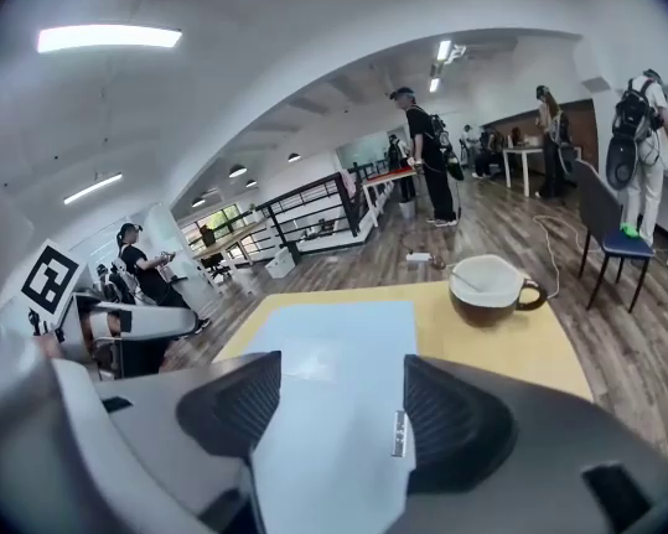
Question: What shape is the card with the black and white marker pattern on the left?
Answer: Square

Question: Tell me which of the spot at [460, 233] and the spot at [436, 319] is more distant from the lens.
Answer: spot at [460, 233]

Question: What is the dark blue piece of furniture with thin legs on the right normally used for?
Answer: It is normally used for sitting on.

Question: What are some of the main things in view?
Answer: There is a cup on a yellow surface, a light blue sheet, a gripper, a chair, tables, a railing and several people.

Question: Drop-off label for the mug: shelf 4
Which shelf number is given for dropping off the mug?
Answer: Shelf 4

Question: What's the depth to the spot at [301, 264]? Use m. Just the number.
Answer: 2.77

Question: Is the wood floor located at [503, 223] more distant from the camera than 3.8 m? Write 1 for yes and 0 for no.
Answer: 0

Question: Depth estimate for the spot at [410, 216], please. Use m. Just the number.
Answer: 2.85

